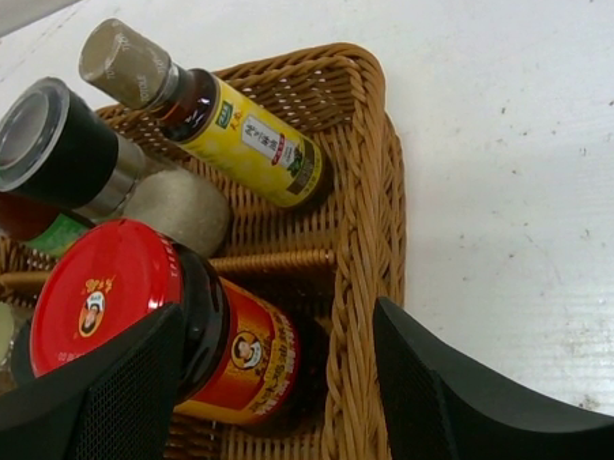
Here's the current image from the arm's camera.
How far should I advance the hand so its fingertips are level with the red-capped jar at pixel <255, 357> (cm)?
2.1 centimeters
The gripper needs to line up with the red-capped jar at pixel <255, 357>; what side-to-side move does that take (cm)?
left by 1.1 centimeters
